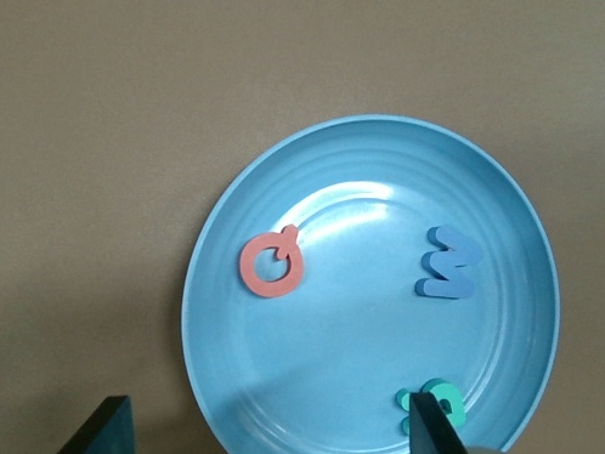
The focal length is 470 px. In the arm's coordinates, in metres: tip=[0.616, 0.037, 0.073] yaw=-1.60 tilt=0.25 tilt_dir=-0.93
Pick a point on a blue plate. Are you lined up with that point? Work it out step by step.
Blue plate: pixel (298, 373)
Going straight down, the gripper lands at: (251, 354)
Gap right in the image ≈ 0.024 m
Gap up in the image ≈ -0.011 m
Image right, in the arm's axes = (cos(yaw), sin(yaw)) = (cos(-1.60), sin(-1.60)) = (-0.029, -1.000)
Image up, in the arm's axes = (-sin(yaw), cos(yaw)) = (1.000, -0.029)
Move = gap right × image right + gap up × image up = 0.024 × (-0.029, -1.000) + (-0.011) × (1.000, -0.029) = (-0.012, -0.024) m
Target = tip + move = (0.616, 0.037) + (-0.012, -0.024) = (0.604, 0.013) m
Length of the move = √((-0.012)² + (-0.024)²) = 0.027 m
Lined up (within 0.02 m)? 0.027 ≥ 0.02, so no
